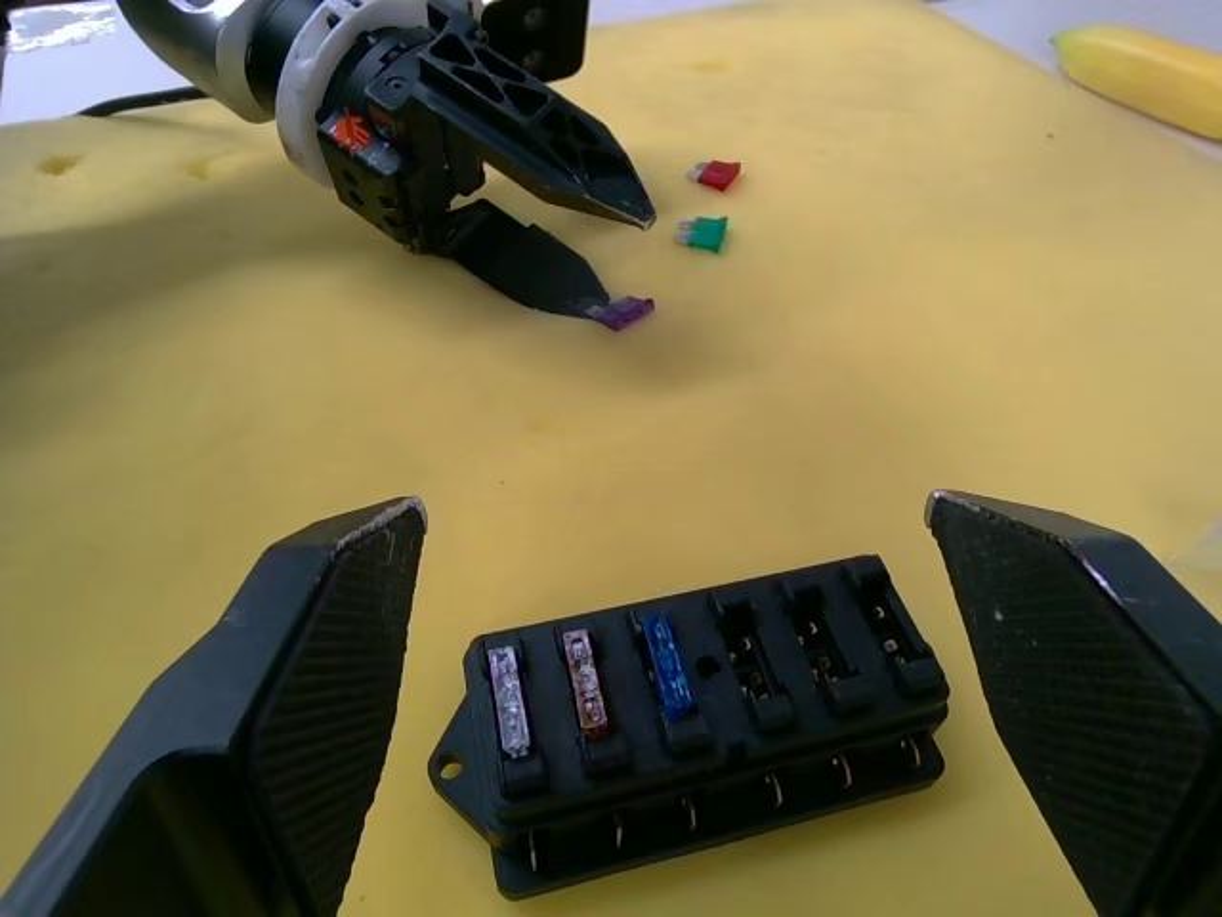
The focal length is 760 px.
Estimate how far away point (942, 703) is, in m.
0.149
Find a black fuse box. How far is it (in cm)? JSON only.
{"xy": [709, 707], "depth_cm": 14.6}
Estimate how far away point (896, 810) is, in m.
0.154
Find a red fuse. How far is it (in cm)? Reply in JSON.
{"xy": [716, 172], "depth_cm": 32.4}
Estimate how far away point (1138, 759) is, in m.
0.064
